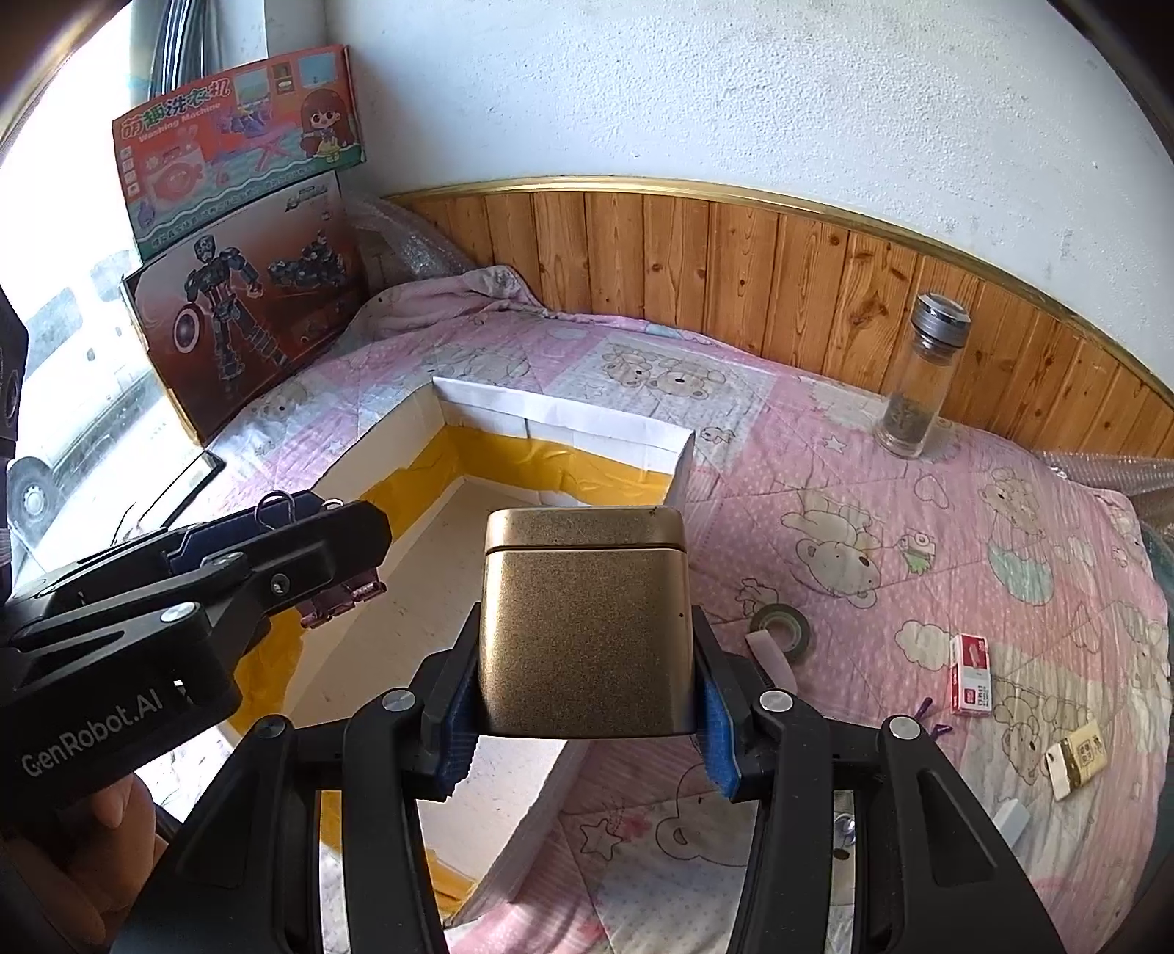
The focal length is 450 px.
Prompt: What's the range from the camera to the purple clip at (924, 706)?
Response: 23.3 cm

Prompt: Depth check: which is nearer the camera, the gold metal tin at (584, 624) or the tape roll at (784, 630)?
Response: the gold metal tin

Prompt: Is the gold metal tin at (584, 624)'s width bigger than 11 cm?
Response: no

